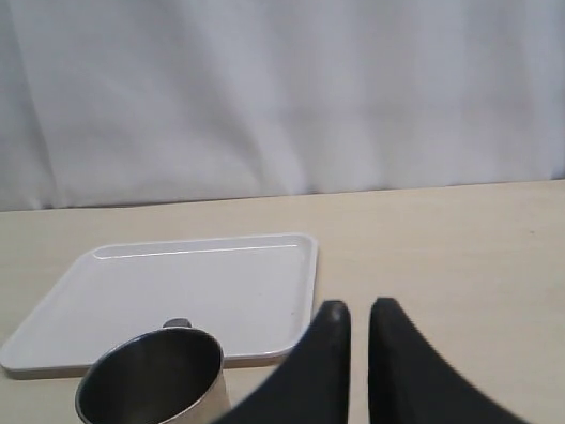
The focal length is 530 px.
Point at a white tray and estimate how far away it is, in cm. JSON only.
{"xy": [243, 289], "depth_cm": 53.8}
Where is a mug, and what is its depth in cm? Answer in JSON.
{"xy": [155, 389], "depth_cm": 35.8}
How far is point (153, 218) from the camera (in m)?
0.707
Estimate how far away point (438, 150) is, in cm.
70.5
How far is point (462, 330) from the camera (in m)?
0.460
